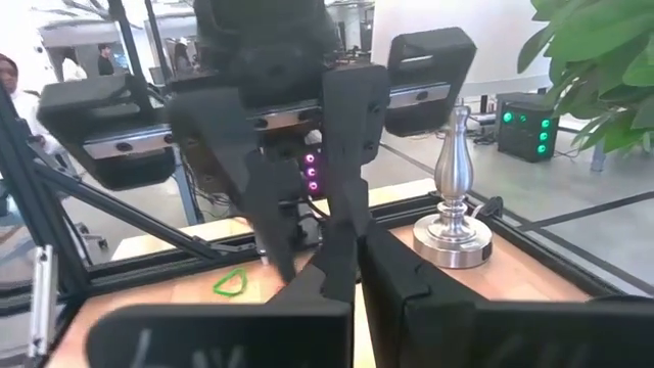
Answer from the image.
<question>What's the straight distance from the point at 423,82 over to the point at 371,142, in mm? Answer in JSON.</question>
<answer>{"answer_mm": 40}</answer>
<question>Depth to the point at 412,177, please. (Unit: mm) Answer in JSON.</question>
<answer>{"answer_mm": 2907}</answer>
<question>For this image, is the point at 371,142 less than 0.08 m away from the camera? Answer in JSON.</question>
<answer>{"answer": false}</answer>
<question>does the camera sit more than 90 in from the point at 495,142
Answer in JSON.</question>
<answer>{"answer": true}</answer>
